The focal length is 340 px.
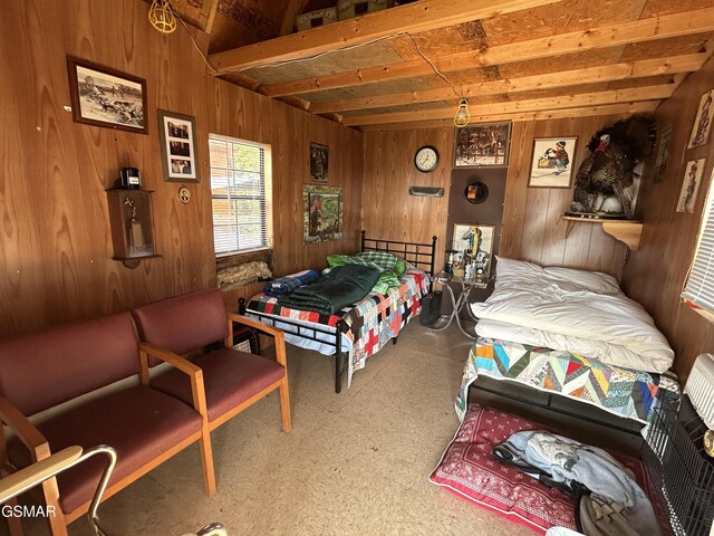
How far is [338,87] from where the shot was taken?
2.79 metres

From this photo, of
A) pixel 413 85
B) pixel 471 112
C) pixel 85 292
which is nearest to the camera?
pixel 85 292

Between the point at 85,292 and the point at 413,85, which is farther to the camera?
the point at 413,85

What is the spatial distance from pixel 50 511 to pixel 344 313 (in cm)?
178

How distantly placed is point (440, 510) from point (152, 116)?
2.84m

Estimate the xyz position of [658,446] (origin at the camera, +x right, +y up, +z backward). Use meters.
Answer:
(1.53, -0.90, -1.71)

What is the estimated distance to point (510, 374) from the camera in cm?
216

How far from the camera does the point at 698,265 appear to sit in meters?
1.76

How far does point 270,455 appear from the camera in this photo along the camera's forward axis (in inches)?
78.2

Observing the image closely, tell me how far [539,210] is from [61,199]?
4.15 meters

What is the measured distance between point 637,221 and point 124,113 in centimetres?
401

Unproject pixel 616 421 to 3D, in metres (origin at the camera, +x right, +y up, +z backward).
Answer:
(1.81, -1.07, -2.36)

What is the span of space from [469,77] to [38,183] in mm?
2930

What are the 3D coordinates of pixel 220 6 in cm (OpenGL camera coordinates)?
(-97, 186, -240)

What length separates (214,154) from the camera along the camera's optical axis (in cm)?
272

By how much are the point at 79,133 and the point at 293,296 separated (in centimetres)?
168

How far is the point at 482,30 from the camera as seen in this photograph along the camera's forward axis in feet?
6.50

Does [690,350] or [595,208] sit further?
[595,208]

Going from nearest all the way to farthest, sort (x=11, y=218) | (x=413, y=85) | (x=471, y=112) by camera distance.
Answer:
(x=11, y=218), (x=413, y=85), (x=471, y=112)

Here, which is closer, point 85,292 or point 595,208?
point 85,292

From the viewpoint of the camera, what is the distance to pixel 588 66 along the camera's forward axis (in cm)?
241

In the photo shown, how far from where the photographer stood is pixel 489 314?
2336 mm

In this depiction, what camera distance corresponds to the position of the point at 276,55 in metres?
2.18
